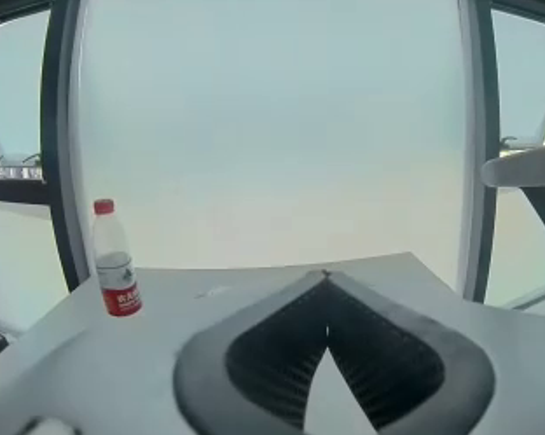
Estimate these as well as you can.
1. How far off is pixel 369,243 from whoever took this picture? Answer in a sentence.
It's about 1020 millimetres away.
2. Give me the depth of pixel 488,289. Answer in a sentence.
Pixel 488,289 sits about 1085 millimetres away.
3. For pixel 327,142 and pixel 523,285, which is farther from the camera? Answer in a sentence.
It would be pixel 523,285.
